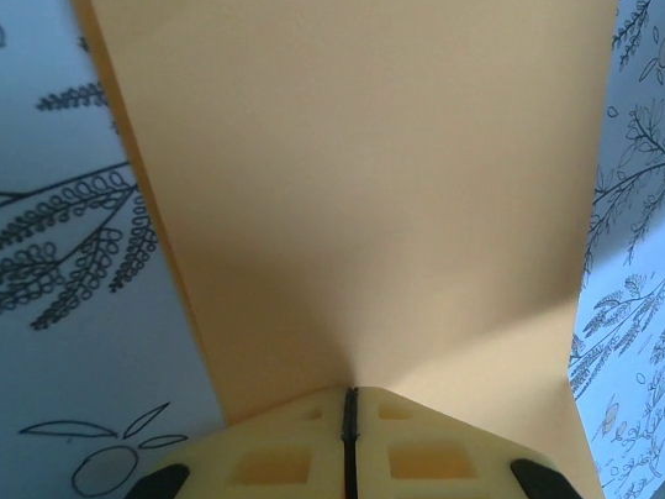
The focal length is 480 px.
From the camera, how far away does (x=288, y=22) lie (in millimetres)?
64

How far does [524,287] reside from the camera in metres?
0.119

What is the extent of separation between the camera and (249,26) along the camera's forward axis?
0.202 feet

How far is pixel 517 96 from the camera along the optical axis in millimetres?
95

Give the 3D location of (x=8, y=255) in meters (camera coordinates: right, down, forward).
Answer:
(-0.037, 0.001, 0.054)

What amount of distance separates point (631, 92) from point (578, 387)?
0.094m

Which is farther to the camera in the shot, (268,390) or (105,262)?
(268,390)

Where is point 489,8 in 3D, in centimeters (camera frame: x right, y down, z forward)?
(2.8, -4.3, 8.4)

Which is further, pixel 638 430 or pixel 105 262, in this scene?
pixel 638 430

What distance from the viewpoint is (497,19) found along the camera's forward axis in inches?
3.37

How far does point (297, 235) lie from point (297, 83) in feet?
0.075

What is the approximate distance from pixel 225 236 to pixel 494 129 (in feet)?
0.191

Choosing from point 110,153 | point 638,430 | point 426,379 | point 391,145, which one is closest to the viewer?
point 110,153

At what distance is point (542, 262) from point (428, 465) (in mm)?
69

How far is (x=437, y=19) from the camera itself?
78 millimetres

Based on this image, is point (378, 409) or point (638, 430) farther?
point (638, 430)

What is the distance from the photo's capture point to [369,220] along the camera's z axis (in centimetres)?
8.3

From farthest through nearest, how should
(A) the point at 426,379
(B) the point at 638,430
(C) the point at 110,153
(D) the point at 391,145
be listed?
(B) the point at 638,430
(A) the point at 426,379
(D) the point at 391,145
(C) the point at 110,153

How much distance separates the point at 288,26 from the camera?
0.064m

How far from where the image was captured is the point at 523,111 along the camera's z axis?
98 millimetres

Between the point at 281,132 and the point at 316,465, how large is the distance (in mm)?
46

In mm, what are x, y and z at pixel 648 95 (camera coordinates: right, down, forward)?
(86, -42, 128)
